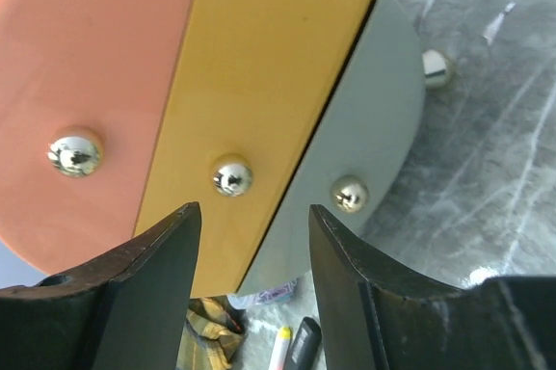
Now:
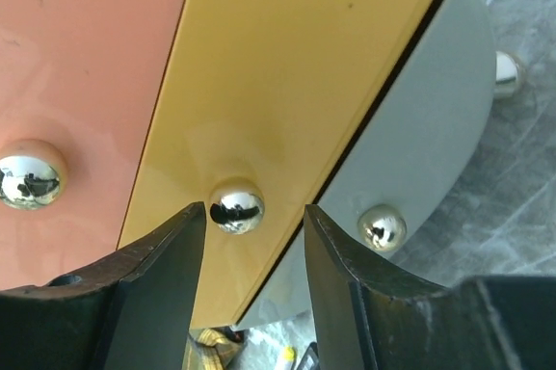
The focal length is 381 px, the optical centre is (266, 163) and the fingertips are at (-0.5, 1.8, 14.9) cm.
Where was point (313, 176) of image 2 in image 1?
[290, 153]
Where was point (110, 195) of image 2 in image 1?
[134, 168]
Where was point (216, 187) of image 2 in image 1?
[215, 160]
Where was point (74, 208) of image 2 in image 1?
[110, 176]
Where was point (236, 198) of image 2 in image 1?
[231, 169]
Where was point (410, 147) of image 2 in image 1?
[364, 125]
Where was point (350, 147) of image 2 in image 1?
[316, 127]
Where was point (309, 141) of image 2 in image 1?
[285, 122]
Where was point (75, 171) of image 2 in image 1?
[109, 148]
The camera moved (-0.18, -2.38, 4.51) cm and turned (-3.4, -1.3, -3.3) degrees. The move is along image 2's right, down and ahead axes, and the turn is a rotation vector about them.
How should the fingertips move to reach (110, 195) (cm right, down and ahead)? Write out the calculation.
Match in image 1: (134, 168)
Lens distortion: small
Corrected for the turn = (134, 168) rotated by (3.4, 1.3, 3.3) degrees = (144, 138)
Disparity in y = 138 - 195 = -57 px
Pixels from centre = 138 - 163 = -25 px
Depth = (focal length * move down - pixels from centre * move ahead) / disparity = (381 * (-2.38) - (-25) * 4.51) / (-57) = (-906.78 - (-112.75)) / (-57) = -794.03 / (-57) = 13.9 cm
Right of the camera = (x - centre x) * depth / focal length = (110 - 266) * 13.9 / 381 = -5.7 cm
Down from the camera = (y - centre y) * depth / focal length = (195 - 163) * 13.9 / 381 = 1.2 cm
From the fingertips = (right, down, depth) - fingertips = (-5.7, 1.2, 13.9) - (-0.5, 1.8, 14.9) = (-5.2, -0.6, -1.0) cm
Would closing now pinch that exact spot? no
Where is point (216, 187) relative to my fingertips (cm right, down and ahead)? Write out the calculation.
Match in image 1: (215, 160)
Lens distortion: small
Corrected for the turn = (215, 160) rotated by (3.4, 1.3, 3.3) degrees = (225, 135)
Disparity in y = 135 - 187 = -52 px
Pixels from centre = 135 - 163 = -28 px
Depth = (focal length * move down - pixels from centre * move ahead) / disparity = (381 * (-2.38) - (-28) * 4.51) / (-52) = (-906.78 - (-126.28)) / (-52) = -780.5 / (-52) = 15.0 cm
Right of the camera = (x - centre x) * depth / focal length = (216 - 266) * 15.0 / 381 = -2.0 cm
Down from the camera = (y - centre y) * depth / focal length = (187 - 163) * 15.0 / 381 = 0.9 cm
From the fingertips = (right, down, depth) - fingertips = (-2.0, 0.9, 15.0) - (-0.5, 1.8, 14.9) = (-1.5, -0.9, 0.1) cm
Would closing now pinch that exact spot? maybe
